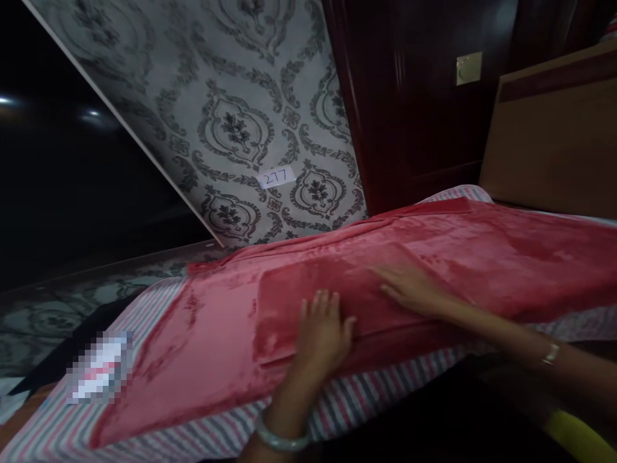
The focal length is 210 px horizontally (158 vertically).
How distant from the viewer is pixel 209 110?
57.8cm

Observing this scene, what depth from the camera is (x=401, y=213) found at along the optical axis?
2.767 feet

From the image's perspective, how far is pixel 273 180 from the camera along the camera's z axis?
0.723m

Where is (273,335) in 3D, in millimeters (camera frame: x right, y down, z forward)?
(-67, 259, 392)

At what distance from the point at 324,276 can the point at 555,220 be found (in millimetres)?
705

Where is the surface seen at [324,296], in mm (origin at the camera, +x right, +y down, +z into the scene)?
(31, 164, 395)

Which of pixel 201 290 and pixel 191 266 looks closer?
pixel 201 290

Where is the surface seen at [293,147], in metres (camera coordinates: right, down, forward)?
(-0.050, -0.362, 0.679)

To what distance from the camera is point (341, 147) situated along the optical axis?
70.9 cm

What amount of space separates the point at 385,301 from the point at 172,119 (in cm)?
80.1

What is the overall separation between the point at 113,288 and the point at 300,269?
34.21 inches

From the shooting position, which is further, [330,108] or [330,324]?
[330,108]

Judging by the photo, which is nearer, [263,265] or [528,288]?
[528,288]

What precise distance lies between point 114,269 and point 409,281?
1.035 metres

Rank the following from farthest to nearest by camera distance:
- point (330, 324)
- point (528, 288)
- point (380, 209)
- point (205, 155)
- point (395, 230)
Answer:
1. point (380, 209)
2. point (395, 230)
3. point (205, 155)
4. point (528, 288)
5. point (330, 324)

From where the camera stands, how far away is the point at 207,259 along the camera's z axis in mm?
900

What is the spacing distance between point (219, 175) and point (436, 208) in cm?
82.0

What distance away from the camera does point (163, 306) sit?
2.226 feet

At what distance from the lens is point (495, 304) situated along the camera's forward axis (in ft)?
1.333

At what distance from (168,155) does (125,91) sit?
19.3 cm

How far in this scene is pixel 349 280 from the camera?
0.475m

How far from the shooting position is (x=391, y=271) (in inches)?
14.65

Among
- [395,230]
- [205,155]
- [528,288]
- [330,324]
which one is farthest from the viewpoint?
[395,230]
